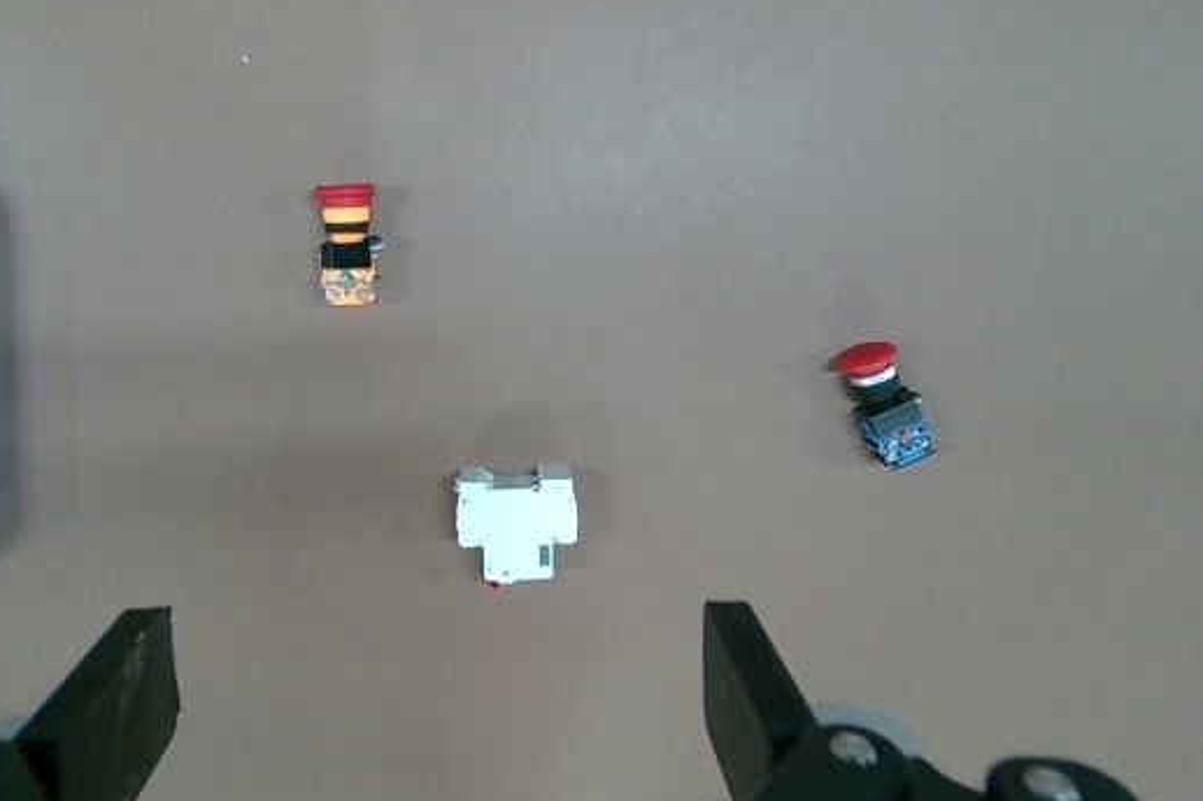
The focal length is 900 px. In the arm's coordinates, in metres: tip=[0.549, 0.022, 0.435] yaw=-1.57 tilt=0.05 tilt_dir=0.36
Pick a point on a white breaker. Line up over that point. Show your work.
White breaker: pixel (517, 525)
Going straight down, the gripper lands at: (487, 335)
Gap right in the image ≈ 0.018 m
Gap up in the image ≈ -0.119 m
Image right, in the arm's axes = (cos(yaw), sin(yaw)) = (cos(-1.57), sin(-1.57)) = (0.001, -1.000)
Image up, in the arm's axes = (-sin(yaw), cos(yaw)) = (1.000, 0.001)
Move = gap right × image right + gap up × image up = 0.018 × (0.001, -1.000) + (-0.119) × (1.000, 0.001) = (-0.119, -0.018) m
Goal = tip + move = (0.549, 0.022) + (-0.119, -0.018) = (0.430, 0.004) m
Length of the move = √((-0.119)² + (-0.018)²) = 0.120 m
Lined up to begin with (within 0.02 m)? 0.120 ≥ 0.02, so no
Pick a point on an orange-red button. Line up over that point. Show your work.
Orange-red button: pixel (347, 243)
Going straight down, the gripper lands at: (487, 335)
Gap right in the image ≈ -0.087 m
Gap up in the image ≈ 0.064 m
Image right, in the arm's axes = (cos(yaw), sin(yaw)) = (cos(-1.57), sin(-1.57)) = (0.001, -1.000)
Image up, in the arm's axes = (-sin(yaw), cos(yaw)) = (1.000, 0.001)
Move = gap right × image right + gap up × image up = -0.087 × (0.001, -1.000) + 0.064 × (1.000, 0.001) = (0.064, 0.087) m
Goal = tip + move = (0.549, 0.022) + (0.064, 0.087) = (0.613, 0.109) m
Length of the move = √(0.064² + 0.087²) = 0.108 m
Lined up to begin with (within 0.02 m)? 0.108 ≥ 0.02, so no
